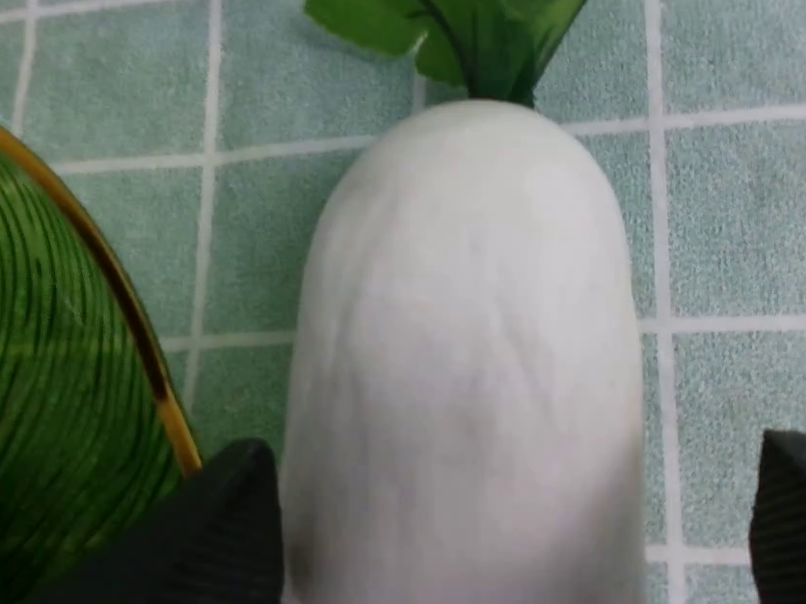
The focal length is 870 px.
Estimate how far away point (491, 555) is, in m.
0.110
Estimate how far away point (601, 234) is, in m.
0.122
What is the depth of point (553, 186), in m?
0.121
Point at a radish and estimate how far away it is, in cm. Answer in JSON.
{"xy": [463, 462], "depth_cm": 11.2}
